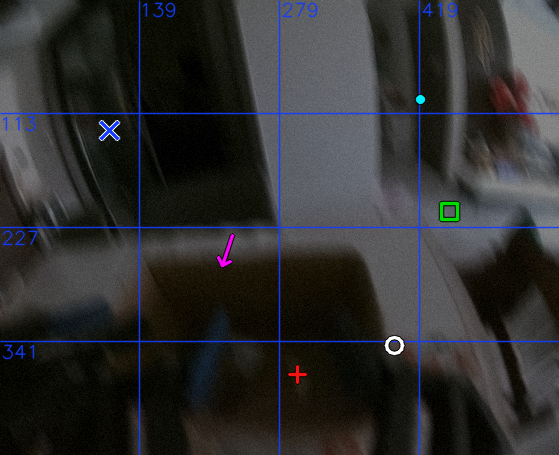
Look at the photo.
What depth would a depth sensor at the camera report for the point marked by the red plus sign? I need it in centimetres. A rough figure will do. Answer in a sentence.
From where the picture was taken, the point marked by the red plus sign is about 24 cm away.

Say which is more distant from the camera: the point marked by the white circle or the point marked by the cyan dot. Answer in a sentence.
Comparing the point marked by the white circle with the point marked by the cyan dot, the object at greater depth is the point marked by the cyan dot.

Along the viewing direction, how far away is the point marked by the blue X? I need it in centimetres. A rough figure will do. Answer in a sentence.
The photo places the point marked by the blue X at a depth of 125 cm.

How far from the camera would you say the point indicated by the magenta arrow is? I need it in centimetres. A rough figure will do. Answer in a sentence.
The point indicated by the magenta arrow has a depth from the camera of 22 cm.

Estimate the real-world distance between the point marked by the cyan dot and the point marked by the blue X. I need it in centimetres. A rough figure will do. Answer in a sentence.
Measured in 3D, the distance from the point marked by the cyan dot to the point marked by the blue X is 323 cm.

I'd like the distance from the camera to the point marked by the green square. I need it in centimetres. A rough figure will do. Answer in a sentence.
Seen from the camera, the point marked by the green square lies at a depth of 168 cm.

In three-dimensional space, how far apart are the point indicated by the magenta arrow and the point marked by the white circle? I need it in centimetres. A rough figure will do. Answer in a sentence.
distance from the point indicated by the magenta arrow to the point marked by the white circle is roughly 24 cm

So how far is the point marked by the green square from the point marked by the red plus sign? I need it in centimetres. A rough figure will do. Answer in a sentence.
The Euclidean distance from the point marked by the green square to the point marked by the red plus sign measures 205 cm.

